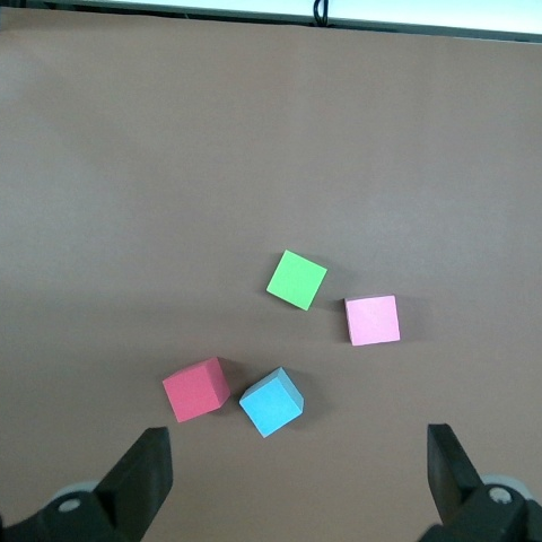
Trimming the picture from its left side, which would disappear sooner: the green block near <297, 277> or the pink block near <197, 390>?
the pink block
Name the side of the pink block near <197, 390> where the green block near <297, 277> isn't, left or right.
left
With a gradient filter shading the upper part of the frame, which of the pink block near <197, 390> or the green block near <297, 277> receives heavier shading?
the green block
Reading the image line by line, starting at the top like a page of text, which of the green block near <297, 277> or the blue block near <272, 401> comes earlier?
the green block
